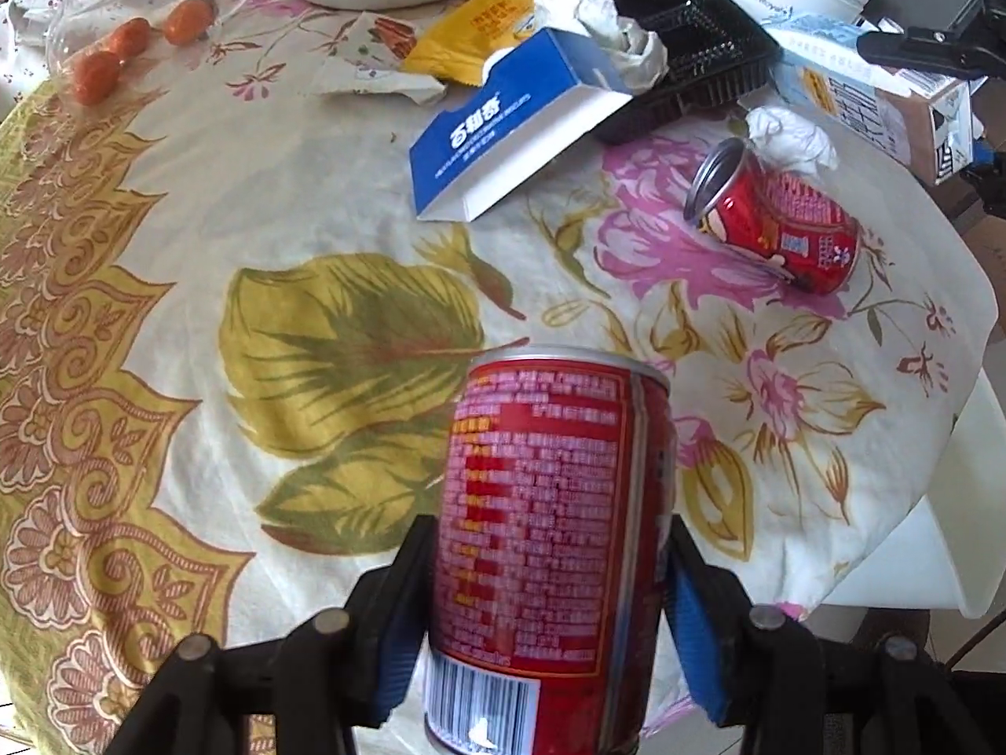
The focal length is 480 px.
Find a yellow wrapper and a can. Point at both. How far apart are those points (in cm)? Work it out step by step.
Yellow wrapper: pixel (495, 19), depth ≈ 21.2 cm
Can: pixel (556, 498), depth ≈ 9.1 cm
Offset in the image plane ≈ 24.4 cm
Depth offset = 21.2 - 9.1 = 12.1 cm
Total distance = √(offset in the image plane² + depth offset²) = √(24.4² + 12.1²) = 27.2 cm
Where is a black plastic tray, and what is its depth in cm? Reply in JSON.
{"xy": [704, 72], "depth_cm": 19.7}
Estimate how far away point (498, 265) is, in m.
0.194
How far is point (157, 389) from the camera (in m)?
0.141
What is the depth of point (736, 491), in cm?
18.4
